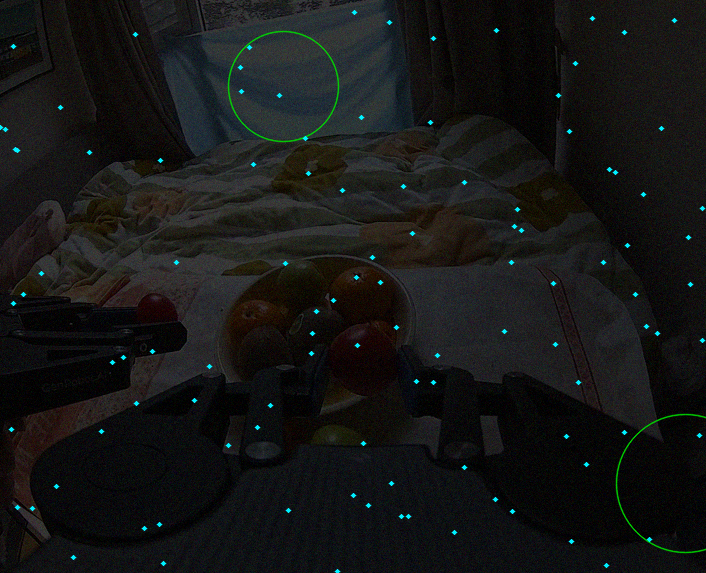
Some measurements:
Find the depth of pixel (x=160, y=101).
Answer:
49.5 inches
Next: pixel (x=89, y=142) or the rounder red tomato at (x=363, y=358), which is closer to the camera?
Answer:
The rounder red tomato at (x=363, y=358)
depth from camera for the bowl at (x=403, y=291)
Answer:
13.3 inches
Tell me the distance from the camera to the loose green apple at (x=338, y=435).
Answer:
8.9 inches
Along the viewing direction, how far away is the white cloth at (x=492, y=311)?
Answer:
13.5 inches
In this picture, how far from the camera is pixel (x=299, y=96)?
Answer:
54.4 inches
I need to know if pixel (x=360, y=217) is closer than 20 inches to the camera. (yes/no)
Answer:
No
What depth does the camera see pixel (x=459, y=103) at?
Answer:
41.5 inches
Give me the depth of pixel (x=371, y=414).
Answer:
11.1 inches
